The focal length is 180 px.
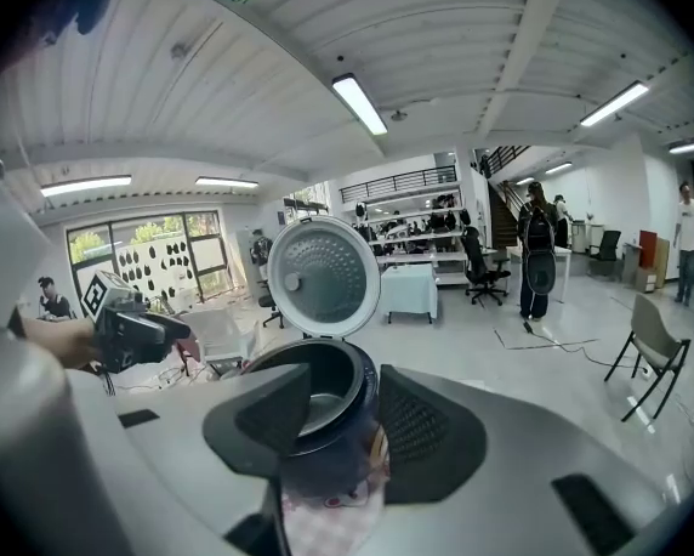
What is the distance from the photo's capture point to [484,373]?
1206mm

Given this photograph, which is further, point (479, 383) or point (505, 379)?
point (505, 379)

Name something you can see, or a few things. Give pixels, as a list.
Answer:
- cooker (325, 407)

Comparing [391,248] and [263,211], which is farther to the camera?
[263,211]

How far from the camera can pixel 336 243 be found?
36.3 centimetres

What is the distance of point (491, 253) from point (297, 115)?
346.0 cm

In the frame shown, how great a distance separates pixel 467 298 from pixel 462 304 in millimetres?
240

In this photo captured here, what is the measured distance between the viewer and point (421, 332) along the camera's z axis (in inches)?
79.58

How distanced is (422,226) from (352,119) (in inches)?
87.93

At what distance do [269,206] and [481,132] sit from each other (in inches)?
223.06

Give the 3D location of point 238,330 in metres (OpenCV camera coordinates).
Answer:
(-0.927, 0.452, 1.405)

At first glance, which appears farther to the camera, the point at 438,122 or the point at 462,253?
the point at 462,253

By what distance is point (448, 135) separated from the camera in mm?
2654

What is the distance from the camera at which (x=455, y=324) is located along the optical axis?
199.0cm

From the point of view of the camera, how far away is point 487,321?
1.876 meters

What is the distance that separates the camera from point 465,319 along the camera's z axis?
203.2 centimetres

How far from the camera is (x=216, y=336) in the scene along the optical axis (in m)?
1.379

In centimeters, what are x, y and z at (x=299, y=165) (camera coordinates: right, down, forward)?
(-101.3, -237.2, 345.8)
